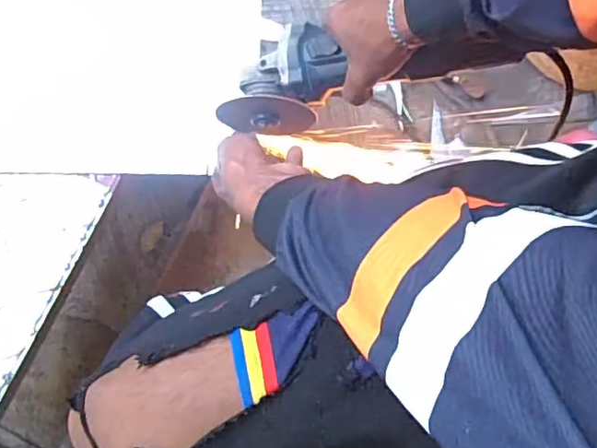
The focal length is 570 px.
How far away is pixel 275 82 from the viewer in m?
0.556

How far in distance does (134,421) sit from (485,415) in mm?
214

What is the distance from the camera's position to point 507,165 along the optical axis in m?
0.373

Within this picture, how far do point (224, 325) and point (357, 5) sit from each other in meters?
0.303

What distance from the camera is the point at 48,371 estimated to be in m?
0.864

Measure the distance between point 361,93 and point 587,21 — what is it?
0.661 ft

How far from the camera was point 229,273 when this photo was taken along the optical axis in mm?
885

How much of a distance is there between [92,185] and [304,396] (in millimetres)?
395

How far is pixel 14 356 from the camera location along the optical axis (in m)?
0.571

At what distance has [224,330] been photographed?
1.123 ft

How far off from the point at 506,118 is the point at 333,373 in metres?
0.703

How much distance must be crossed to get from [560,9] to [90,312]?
759 mm

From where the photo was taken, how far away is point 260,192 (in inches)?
15.95

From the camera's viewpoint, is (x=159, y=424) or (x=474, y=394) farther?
(x=159, y=424)

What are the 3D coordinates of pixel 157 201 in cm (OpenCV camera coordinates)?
(-22.3, -3.5, 89.4)

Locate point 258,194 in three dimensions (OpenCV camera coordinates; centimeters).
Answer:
(-2.8, -2.0, 40.3)

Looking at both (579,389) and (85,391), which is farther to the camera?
(85,391)

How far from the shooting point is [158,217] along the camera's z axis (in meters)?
0.897

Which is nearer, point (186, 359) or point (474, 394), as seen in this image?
point (474, 394)

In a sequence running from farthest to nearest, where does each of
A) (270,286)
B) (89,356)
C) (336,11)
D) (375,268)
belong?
(89,356) → (336,11) → (270,286) → (375,268)

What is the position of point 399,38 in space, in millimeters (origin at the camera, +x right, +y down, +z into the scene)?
(79, -146, 461)

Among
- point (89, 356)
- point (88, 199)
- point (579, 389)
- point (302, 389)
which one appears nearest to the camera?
point (579, 389)

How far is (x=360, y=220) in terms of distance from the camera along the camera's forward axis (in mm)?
314
